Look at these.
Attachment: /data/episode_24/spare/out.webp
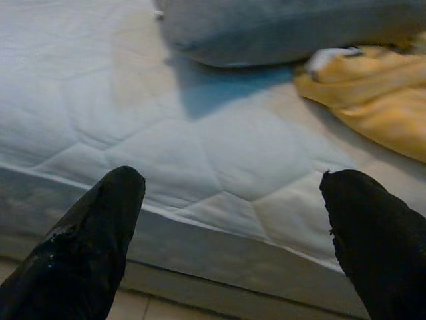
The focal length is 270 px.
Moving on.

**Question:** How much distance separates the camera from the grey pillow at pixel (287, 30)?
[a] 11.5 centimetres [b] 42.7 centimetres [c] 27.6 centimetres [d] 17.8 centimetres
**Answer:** [c]

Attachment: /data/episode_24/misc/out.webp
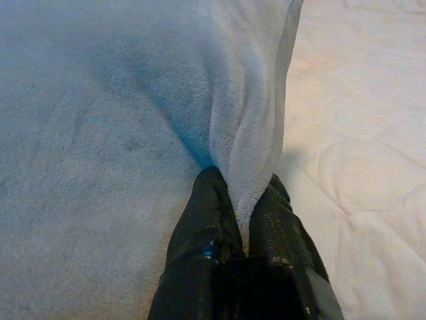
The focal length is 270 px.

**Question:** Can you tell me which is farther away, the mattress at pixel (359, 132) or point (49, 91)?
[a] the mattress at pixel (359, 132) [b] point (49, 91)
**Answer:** [a]

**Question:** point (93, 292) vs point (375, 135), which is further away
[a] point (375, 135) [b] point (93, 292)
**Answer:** [a]

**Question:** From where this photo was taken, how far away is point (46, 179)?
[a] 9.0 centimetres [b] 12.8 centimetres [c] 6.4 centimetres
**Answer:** [a]

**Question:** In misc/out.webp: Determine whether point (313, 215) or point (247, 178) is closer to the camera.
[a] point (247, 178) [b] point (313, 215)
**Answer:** [a]

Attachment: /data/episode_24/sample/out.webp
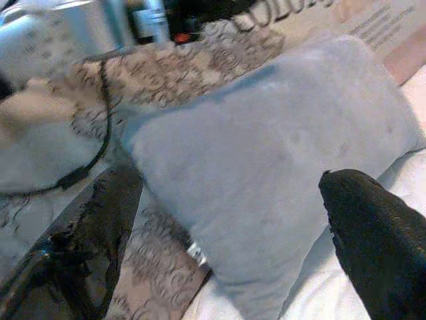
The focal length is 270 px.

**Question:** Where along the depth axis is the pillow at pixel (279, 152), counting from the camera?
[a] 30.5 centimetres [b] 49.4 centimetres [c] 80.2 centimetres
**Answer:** [a]

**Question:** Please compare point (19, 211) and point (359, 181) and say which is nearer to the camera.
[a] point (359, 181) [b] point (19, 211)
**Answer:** [a]

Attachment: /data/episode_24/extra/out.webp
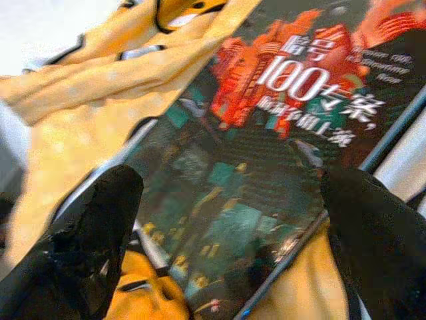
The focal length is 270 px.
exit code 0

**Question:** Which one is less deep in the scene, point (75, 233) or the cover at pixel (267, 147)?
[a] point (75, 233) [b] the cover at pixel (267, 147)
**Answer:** [a]

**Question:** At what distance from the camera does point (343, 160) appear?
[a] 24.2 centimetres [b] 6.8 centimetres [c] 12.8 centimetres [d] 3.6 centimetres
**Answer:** [c]

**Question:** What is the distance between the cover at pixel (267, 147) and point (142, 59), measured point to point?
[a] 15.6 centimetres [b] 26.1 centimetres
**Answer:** [a]

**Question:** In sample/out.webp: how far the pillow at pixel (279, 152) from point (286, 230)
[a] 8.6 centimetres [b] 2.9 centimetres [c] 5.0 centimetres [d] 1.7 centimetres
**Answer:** [a]

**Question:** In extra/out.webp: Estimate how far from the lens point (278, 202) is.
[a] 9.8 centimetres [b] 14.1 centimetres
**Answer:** [b]

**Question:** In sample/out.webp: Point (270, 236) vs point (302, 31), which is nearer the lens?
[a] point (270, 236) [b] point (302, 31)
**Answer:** [a]

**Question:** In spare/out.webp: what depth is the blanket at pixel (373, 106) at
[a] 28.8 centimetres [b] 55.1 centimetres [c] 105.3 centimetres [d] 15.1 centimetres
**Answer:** [a]

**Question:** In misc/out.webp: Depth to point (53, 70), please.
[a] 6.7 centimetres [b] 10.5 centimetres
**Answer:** [b]

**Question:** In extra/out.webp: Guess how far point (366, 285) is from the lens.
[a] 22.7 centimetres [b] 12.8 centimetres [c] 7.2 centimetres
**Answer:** [c]

